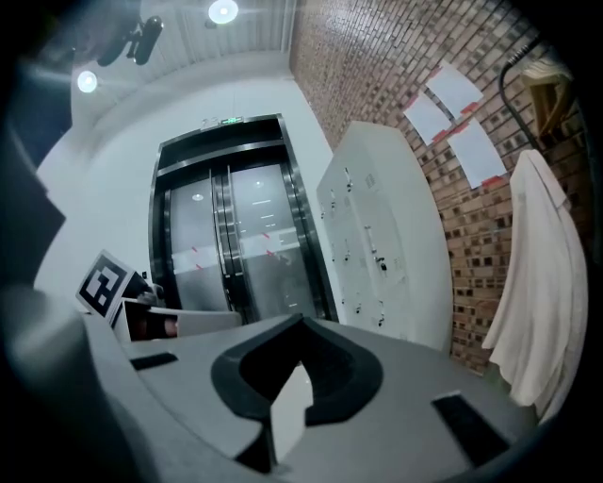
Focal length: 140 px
The estimated depth of the surface at (328, 268) from the camera is one hundred forty-four centimetres.
Ranking the surface at (175, 290) and the surface at (368, 289) by depth, the farther comes out as the surface at (175, 290).
The depth of the surface at (196, 286) is one hundred forty-one centimetres.
The distance from the camera to the surface at (238, 254) is one hundred fifty-four centimetres.
The distance from the camera to the surface at (220, 126) is one hundred fifty-seven centimetres.
